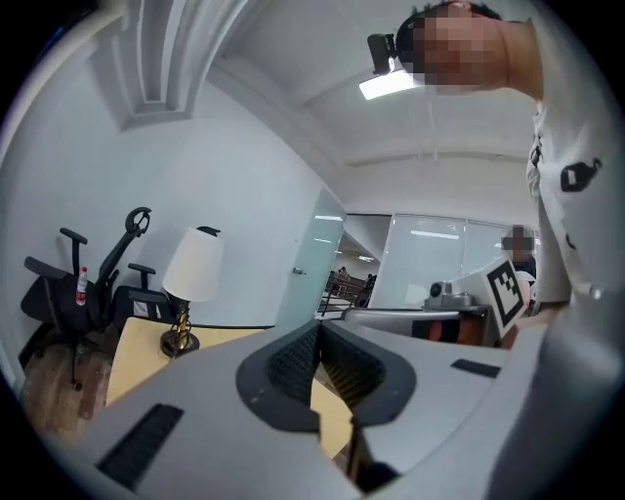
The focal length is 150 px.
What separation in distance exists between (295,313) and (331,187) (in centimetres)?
229.1

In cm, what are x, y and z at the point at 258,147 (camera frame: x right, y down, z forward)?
(-64.5, -115.8, 141.0)

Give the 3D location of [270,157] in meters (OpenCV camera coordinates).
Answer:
(-0.536, -1.096, 1.538)

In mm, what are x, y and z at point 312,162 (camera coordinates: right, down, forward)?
(-51, -1411, 2166)

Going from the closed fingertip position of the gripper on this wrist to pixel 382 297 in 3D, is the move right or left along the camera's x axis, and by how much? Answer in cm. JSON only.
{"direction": "right", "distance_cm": 94.4}

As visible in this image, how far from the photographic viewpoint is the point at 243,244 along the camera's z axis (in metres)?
1.500

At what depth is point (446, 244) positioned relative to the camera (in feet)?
5.168

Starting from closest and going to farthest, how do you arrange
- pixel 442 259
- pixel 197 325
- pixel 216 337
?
pixel 216 337, pixel 197 325, pixel 442 259

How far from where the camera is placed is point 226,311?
1426 mm

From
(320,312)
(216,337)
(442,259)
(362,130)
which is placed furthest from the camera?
(320,312)

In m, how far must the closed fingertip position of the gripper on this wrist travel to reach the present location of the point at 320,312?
3.415

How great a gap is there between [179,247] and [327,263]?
2.358 metres

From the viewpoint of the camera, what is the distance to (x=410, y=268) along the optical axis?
1.806m

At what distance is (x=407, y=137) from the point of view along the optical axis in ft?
5.674

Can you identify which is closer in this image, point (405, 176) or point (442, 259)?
point (442, 259)

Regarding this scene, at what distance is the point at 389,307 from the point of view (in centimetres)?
182.8

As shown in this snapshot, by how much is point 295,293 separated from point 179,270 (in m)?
1.949

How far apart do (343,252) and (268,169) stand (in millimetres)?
3267

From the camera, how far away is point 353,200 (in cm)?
273.2

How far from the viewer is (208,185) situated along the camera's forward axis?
114.5 centimetres

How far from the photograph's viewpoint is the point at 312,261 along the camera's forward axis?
2290 mm

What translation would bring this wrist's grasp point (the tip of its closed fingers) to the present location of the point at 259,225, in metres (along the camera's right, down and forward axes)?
(-0.643, -0.335, 1.488)

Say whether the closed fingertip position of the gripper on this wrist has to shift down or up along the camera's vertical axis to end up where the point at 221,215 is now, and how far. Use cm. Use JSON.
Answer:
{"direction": "up", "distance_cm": 39.3}

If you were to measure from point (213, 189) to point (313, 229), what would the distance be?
1.437m

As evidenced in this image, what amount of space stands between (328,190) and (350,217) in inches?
36.18
